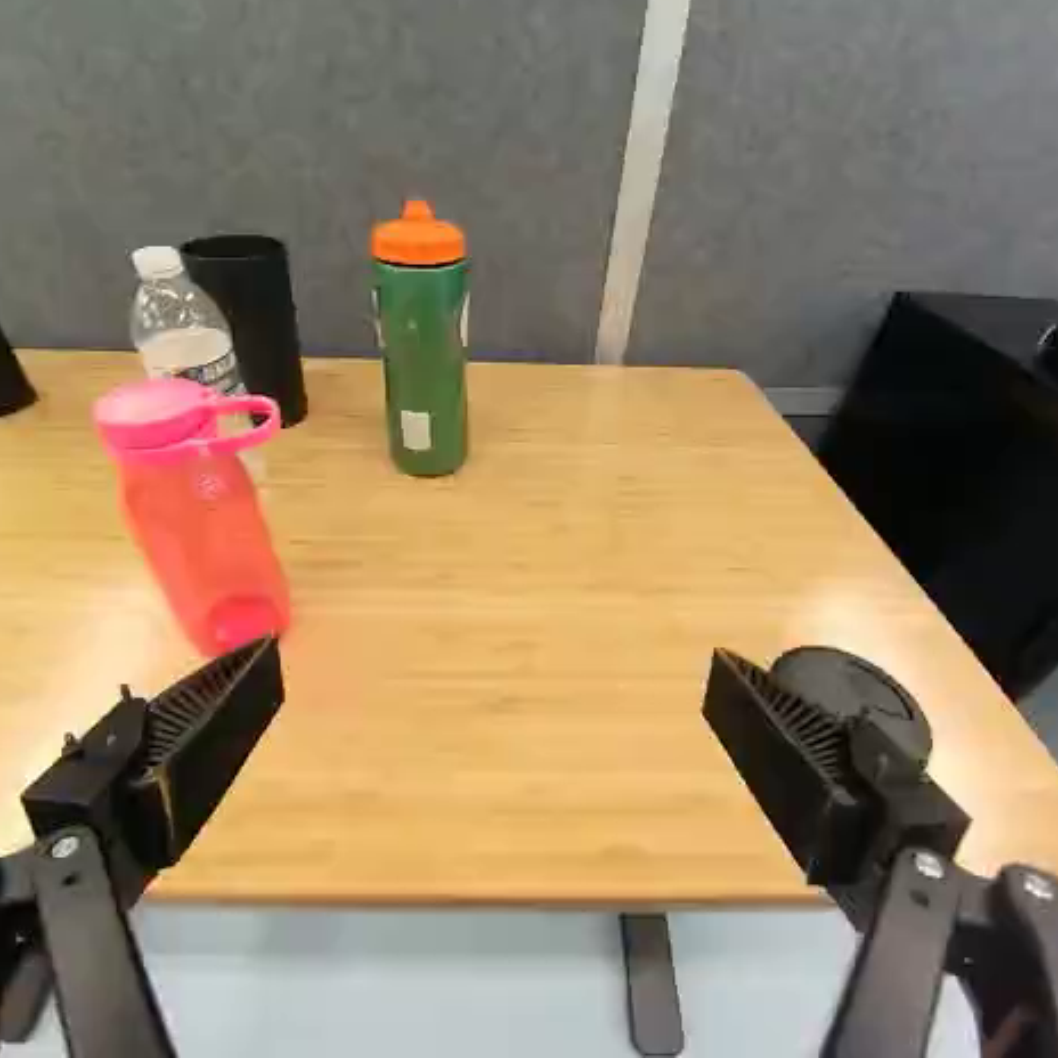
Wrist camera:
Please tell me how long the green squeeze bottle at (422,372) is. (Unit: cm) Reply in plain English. That's around 21.5 centimeters.
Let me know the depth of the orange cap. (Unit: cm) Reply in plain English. Roughly 38.7 centimeters from the viewpoint.
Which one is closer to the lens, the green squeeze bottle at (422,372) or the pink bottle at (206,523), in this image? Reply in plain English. the pink bottle
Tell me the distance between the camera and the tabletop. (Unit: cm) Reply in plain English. 32.1 centimeters from the camera.
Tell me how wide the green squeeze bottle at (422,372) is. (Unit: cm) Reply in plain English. 6.9 centimeters
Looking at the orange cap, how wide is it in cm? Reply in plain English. Just about 6.6 centimeters.
